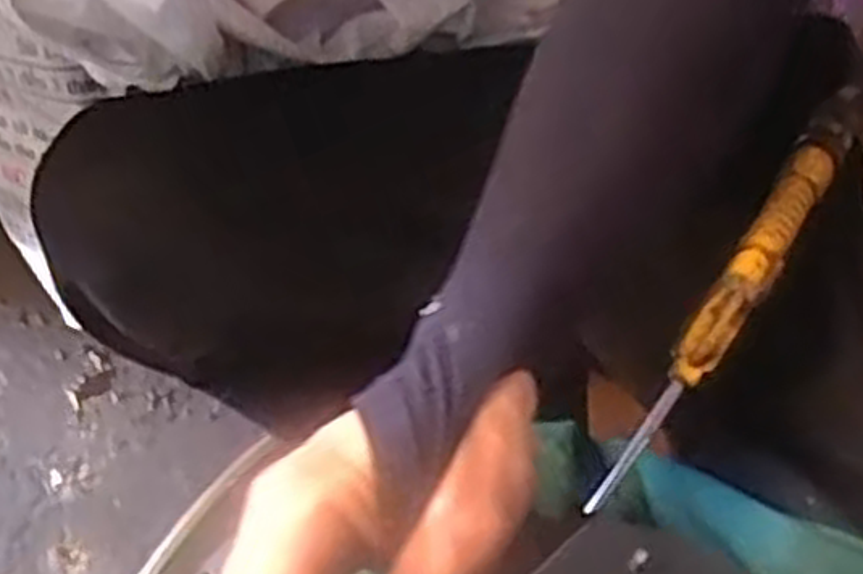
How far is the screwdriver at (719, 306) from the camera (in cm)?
43.0
